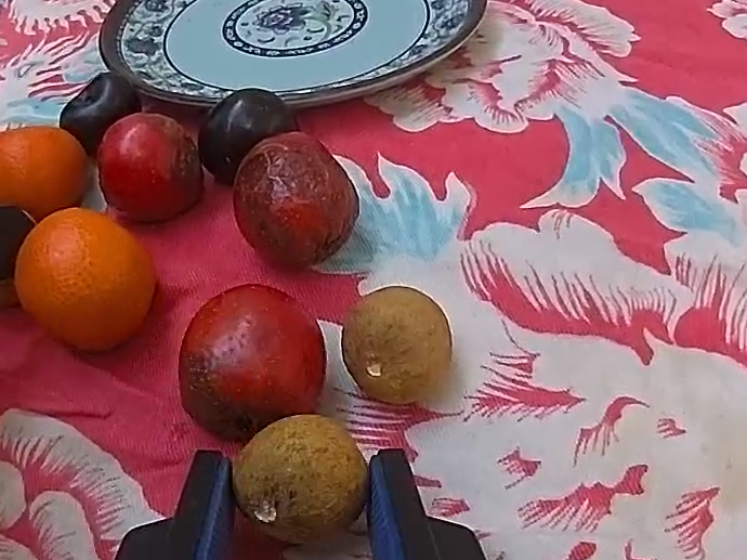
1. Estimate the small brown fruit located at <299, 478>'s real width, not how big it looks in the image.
Maybe 0.023 metres.
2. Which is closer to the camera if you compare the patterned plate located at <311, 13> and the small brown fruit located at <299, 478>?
The small brown fruit is in front.
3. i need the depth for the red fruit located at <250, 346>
0.130 metres.
